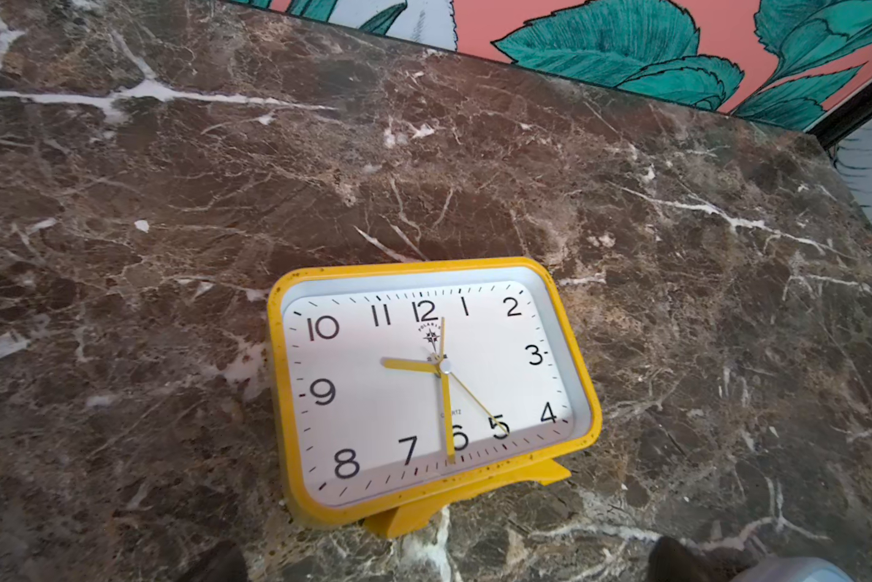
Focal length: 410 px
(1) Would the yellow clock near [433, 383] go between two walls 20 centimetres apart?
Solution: yes
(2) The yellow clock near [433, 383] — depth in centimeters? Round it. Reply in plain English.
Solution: Looks like 19 centimetres.
